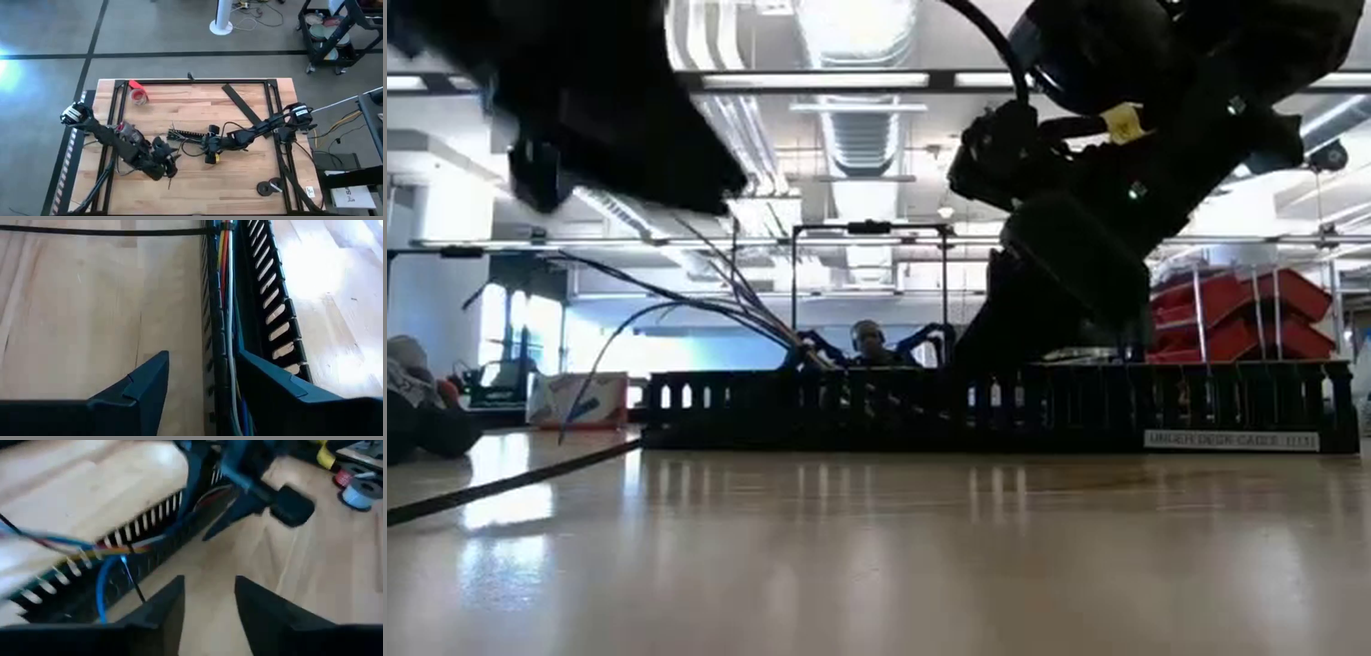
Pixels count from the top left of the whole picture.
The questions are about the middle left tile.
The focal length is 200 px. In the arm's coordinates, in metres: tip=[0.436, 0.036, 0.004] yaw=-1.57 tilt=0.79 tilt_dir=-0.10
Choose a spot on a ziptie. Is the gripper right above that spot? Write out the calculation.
Ziptie: at (102, 232)
Going straight down, the gripper lands at: (210, 361)
Gap right in the picture ≈ -0.093 m
Gap up in the picture ≈ 0.132 m
Picture right, in the arm's axes = (cos(yaw), sin(yaw)) = (cos(-1.57), sin(-1.57)) = (0.001, -1.000)
Picture up, in the arm's axes = (-sin(yaw), cos(yaw)) = (1.000, 0.001)
Move = gap right × picture right + gap up × picture up = -0.093 × (0.001, -1.000) + 0.132 × (1.000, 0.001) = (0.132, 0.093) m
New position = tip + move = (0.436, 0.036) + (0.132, 0.093) = (0.568, 0.129) m
Distance to move = √(0.132² + 0.093²) = 0.161 m
Lined up (within 0.02 m)? 0.161 ≥ 0.02, so no
